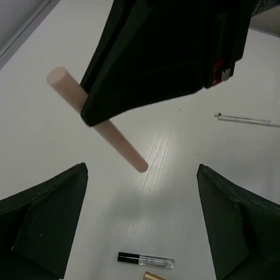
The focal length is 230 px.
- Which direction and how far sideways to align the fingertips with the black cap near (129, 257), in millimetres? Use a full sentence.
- Compared with the fingertips, the black cap near (129, 257) sits off to the side by 31 millimetres left.
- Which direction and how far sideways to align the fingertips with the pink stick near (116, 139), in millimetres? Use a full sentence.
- Compared with the fingertips, the pink stick near (116, 139) sits off to the side by 20 millimetres left.
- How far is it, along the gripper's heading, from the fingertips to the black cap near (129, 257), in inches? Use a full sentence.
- The along-axis distance from the fingertips to the black cap near (129, 257) works out to 0.4 inches.
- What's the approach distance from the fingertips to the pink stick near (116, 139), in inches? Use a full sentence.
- The approach depth from the fingertips to the pink stick near (116, 139) is about 1.2 inches.
